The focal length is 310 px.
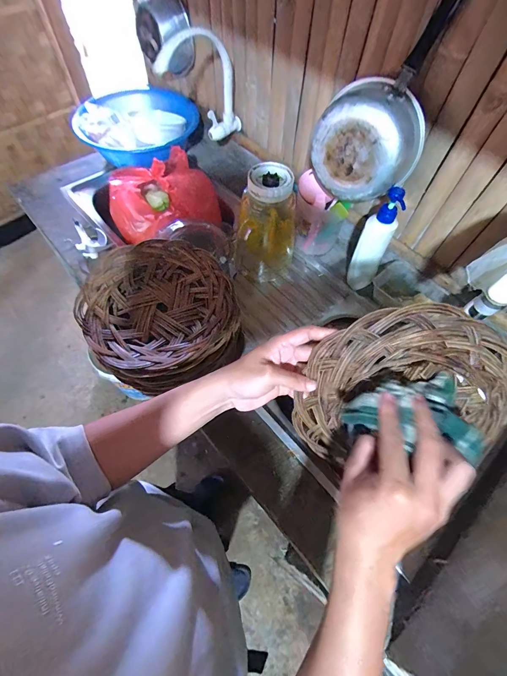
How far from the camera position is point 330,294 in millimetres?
820

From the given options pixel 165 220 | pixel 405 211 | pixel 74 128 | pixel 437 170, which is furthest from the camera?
pixel 74 128

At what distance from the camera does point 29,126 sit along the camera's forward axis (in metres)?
1.642

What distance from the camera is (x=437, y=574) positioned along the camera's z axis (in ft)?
1.572

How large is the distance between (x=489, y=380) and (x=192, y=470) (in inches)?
51.42

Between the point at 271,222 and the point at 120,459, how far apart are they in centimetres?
52.0

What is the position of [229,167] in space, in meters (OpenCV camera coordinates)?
(-0.079, -0.565, 1.022)

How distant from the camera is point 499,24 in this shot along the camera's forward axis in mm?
423

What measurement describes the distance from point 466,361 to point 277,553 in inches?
49.40

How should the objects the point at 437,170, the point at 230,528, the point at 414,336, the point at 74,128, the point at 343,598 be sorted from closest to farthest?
the point at 343,598, the point at 414,336, the point at 437,170, the point at 74,128, the point at 230,528

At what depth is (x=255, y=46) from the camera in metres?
0.727

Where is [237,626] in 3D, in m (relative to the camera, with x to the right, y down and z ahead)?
(-0.019, 0.342, 0.364)

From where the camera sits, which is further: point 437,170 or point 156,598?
point 437,170

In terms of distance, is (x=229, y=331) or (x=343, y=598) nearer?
(x=343, y=598)

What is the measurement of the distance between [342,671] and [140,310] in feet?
1.613

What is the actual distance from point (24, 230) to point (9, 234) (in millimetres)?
89

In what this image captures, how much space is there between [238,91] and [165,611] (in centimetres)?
105.6

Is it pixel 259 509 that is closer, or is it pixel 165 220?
pixel 165 220

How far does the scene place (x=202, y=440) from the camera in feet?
4.725

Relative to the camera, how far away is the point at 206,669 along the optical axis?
272mm

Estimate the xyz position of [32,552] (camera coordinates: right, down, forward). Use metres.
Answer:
(-0.158, 0.154, 0.221)

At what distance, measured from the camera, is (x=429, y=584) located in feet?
1.563

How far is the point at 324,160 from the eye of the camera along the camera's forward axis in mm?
569
